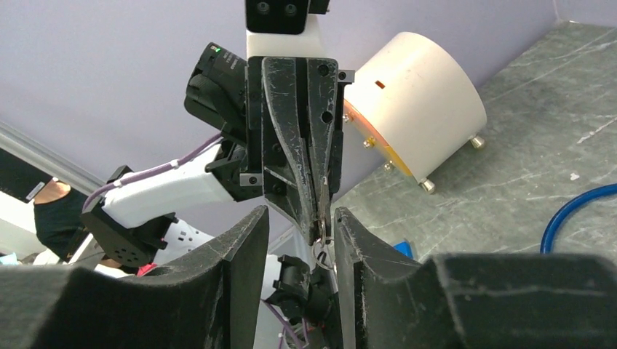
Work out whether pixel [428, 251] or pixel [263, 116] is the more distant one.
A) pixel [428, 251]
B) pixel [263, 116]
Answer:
A
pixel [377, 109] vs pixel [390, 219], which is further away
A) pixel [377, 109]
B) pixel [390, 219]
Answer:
B
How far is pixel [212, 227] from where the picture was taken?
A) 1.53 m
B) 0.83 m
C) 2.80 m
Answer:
B
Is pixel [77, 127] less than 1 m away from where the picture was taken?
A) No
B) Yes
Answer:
B
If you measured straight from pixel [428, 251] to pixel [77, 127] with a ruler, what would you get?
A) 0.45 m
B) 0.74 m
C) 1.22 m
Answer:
B
